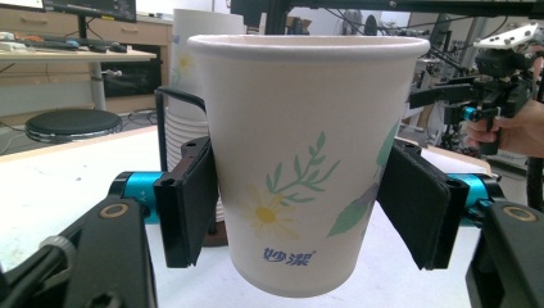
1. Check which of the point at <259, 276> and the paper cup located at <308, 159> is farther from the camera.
the point at <259, 276>
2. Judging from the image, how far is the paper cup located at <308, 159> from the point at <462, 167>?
~56.0 cm
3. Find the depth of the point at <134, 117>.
~241.8 cm
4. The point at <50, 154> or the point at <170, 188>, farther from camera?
the point at <50, 154>
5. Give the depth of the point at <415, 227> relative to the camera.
~7.3 cm
